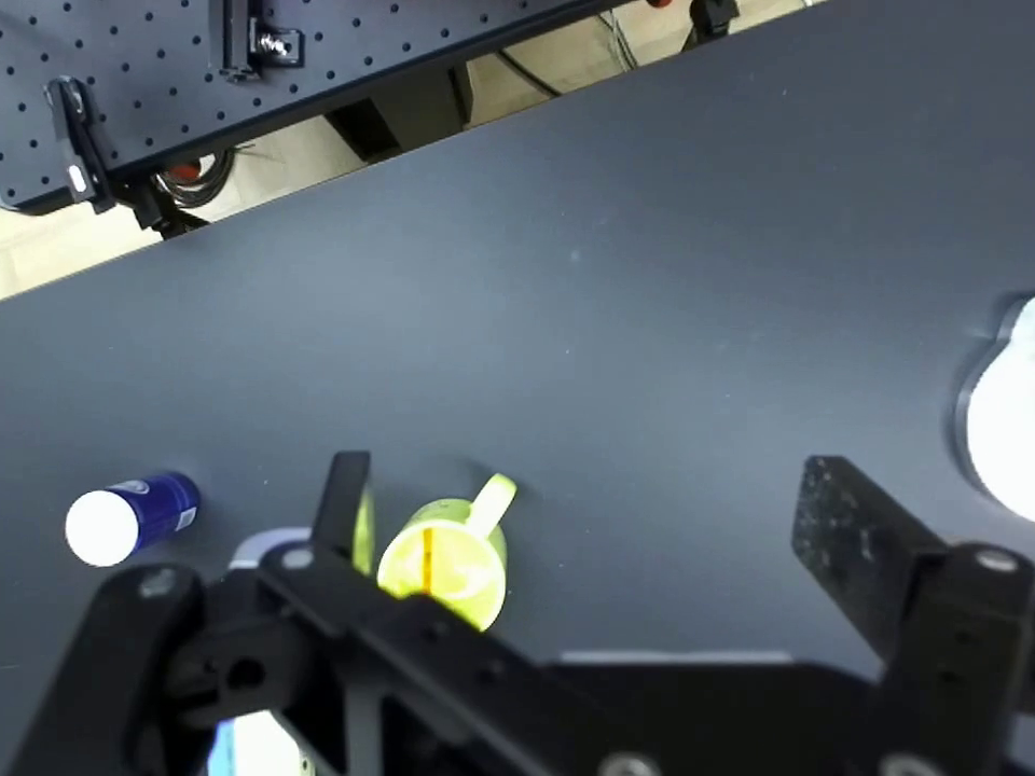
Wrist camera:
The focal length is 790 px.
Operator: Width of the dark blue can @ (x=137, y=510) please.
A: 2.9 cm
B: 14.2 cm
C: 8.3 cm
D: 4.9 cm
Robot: D
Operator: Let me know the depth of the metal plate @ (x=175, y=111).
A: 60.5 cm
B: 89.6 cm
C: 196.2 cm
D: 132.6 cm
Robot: A
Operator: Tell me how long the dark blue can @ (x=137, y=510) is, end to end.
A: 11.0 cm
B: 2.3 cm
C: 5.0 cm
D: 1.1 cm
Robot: A
